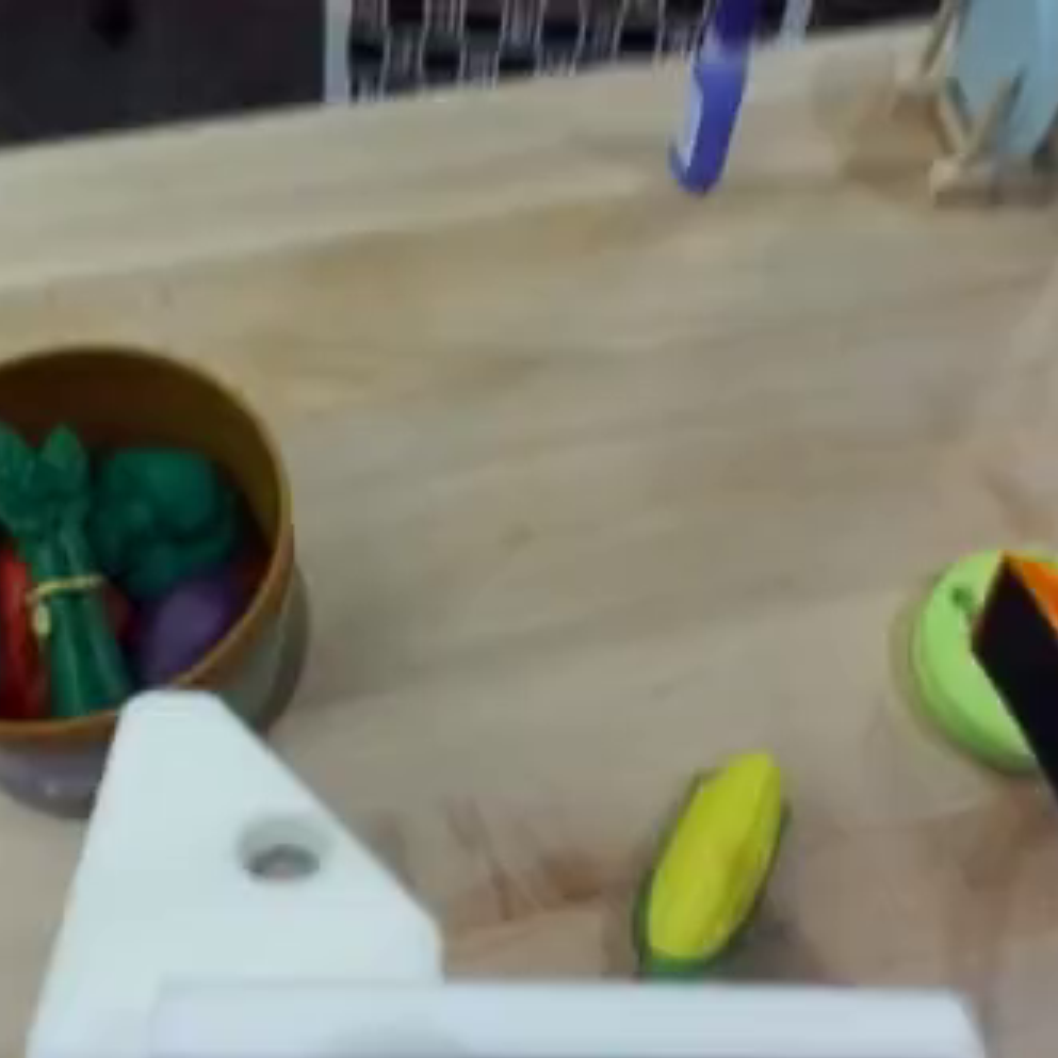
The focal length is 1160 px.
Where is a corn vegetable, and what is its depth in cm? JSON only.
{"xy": [711, 861], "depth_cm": 40.0}
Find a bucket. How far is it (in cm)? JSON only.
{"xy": [65, 560], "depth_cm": 39.7}
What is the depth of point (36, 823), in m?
0.426
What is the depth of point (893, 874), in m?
0.425
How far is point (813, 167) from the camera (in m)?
0.649
